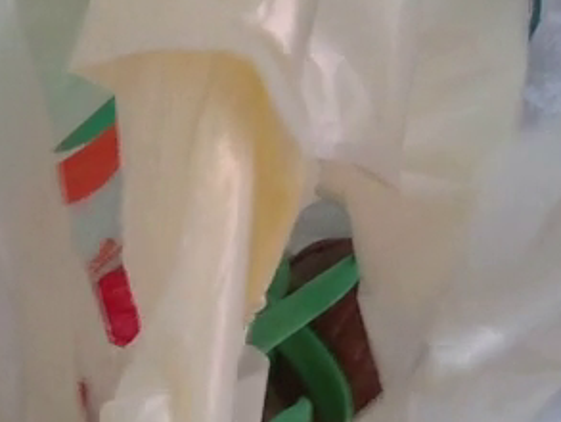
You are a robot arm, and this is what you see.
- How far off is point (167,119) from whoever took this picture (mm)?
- 82 millimeters, roughly.
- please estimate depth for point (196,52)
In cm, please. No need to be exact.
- That's 8 centimeters.
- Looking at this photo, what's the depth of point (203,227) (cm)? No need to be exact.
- That's 8 centimeters.
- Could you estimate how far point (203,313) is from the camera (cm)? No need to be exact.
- Roughly 8 centimeters from the viewpoint.
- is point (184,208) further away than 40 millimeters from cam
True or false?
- true
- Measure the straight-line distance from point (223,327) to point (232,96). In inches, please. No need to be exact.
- ~1 inch
